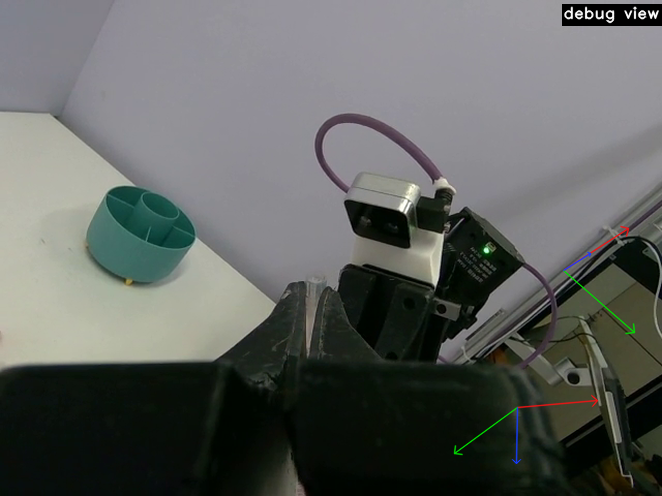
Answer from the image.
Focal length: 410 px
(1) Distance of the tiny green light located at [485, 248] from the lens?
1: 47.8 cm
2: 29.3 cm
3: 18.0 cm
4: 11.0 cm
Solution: 2
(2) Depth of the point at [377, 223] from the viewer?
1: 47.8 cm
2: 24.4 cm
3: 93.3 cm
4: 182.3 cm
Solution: 2
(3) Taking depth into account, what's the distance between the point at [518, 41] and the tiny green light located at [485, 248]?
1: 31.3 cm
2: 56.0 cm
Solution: 2
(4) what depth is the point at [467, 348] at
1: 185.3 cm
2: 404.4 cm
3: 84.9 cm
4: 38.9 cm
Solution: 3
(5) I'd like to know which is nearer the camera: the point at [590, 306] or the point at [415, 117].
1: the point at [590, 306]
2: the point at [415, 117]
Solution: 2
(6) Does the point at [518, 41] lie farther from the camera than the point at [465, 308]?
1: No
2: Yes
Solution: 2
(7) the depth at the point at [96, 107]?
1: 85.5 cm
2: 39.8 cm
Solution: 1
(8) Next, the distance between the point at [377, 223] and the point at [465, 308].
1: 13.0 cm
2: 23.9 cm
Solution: 1
